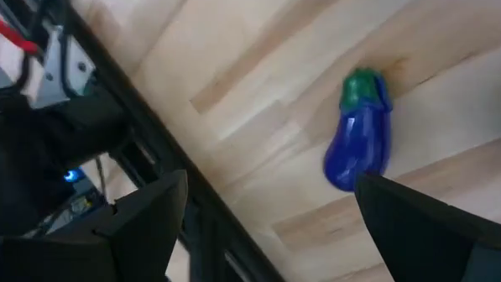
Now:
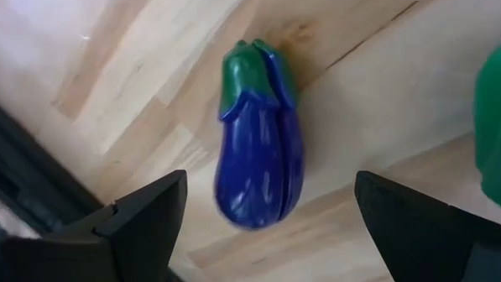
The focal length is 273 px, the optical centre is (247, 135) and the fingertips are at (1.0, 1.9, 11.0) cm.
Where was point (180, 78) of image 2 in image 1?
[301, 89]
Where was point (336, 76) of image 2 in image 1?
[417, 94]
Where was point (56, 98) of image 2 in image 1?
[194, 97]
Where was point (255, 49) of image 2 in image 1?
[368, 73]
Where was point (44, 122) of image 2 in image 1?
[177, 115]
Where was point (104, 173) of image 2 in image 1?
[217, 154]
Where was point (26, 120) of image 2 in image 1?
[161, 113]
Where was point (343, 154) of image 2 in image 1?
[418, 145]
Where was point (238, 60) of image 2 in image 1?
[357, 79]
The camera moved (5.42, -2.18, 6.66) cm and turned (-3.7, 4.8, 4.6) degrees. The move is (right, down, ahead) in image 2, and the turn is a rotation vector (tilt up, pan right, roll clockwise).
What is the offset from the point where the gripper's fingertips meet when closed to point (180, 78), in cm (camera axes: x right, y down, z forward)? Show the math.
Same point in image 1: (301, 89)
Lens distortion: small
Without the rotation = (301, 89) rotated by (3.7, -4.8, -4.6) degrees = (274, 68)
Shift in x = 274 − 180 = 94 px
Pixels from centre = 274 − 247 = 27 px
Depth = (focal length × move right − pixels from centre × move ahead) ÷ shift = (273 × 5.42 − 27 × 6.66) ÷ 94 = (1479.66 − 179.82) ÷ 94 = 1299.84 ÷ 94 = 13.8 cm
Right of the camera = (x − centre x) × depth ÷ focal length = (180 − 247) × 13.8 ÷ 273 = -3.4 cm
Down from the camera = (y − centre y) × depth ÷ focal length = (78 − 135) × 13.8 ÷ 273 = -2.9 cm
From the fingertips = (right, down, depth) − fingertips = (-3.4, -2.9, 13.8) − (1.0, 1.9, 11.0) = (-4.4, -4.8, 2.8) cm
Would closing now pinch that exact spot? no
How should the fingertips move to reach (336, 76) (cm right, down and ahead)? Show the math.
Same point in image 1: (417, 94)
Lens distortion: small
Without the rotation = (417, 94) rotated by (3.7, -4.8, -4.6) degrees = (384, 66)
Shift in x = 384 − 336 = 48 px
Pixels from centre = 384 − 247 = 137 px
Depth = (focal length × move right − pixels from centre × move ahead) ÷ shift = (273 × 5.42 − 137 × 6.66) ÷ 48 = (1479.66 − 912.42) ÷ 48 = 567.24 ÷ 48 = 11.8 cm
Right of the camera = (x − centre x) × depth ÷ focal length = (336 − 247) × 11.8 ÷ 273 = 3.8 cm
Down from the camera = (y − centre y) × depth ÷ focal length = (76 − 135) × 11.8 ÷ 273 = -2.6 cm
From the fingertips = (right, down, depth) − fingertips = (3.8, -2.6, 11.8) − (1.0, 1.9, 11.0) = (2.8, -4.5, 0.8) cm
Would closing now pinch that exact spot? no
